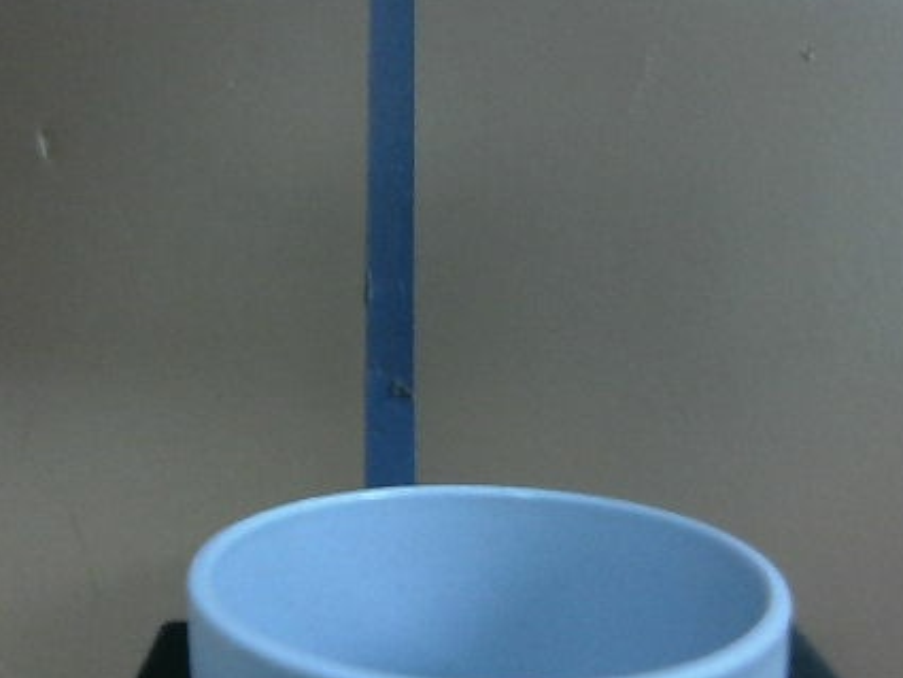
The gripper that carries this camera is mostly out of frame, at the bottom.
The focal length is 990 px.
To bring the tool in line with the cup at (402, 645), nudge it left.
